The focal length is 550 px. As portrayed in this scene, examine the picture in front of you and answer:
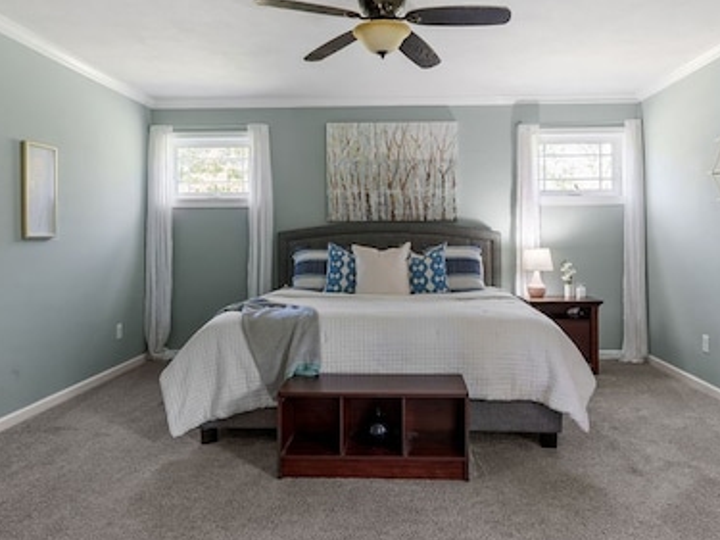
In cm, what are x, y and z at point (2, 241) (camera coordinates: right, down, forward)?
(-213, -18, 339)

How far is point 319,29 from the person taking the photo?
11.0ft

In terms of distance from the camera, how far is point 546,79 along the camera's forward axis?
173 inches

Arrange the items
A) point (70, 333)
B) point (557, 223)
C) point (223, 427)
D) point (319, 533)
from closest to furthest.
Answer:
1. point (319, 533)
2. point (223, 427)
3. point (70, 333)
4. point (557, 223)

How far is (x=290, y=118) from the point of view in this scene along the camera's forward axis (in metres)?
5.11

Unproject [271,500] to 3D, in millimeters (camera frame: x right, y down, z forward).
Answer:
(-374, 988, 2450)

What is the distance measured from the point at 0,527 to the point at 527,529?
2.06 metres

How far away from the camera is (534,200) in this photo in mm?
4869

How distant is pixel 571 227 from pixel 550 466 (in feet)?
9.07

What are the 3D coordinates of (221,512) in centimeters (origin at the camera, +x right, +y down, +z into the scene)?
(-57, 100, 237)

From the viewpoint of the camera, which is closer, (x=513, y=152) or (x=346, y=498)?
(x=346, y=498)

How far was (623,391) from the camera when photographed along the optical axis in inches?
156

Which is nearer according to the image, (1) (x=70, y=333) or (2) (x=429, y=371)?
(2) (x=429, y=371)

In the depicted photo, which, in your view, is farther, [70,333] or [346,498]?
[70,333]

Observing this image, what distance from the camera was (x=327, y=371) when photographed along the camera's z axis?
295 centimetres

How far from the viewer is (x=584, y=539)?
208cm

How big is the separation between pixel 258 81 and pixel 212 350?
252 cm

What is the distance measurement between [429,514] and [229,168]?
385 cm

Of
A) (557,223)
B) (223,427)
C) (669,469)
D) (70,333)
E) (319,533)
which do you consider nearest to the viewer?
(319,533)

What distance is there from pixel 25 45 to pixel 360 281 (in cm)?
274

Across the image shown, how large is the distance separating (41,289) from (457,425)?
2.86 metres

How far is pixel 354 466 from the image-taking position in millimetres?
2630

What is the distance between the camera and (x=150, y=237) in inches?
202
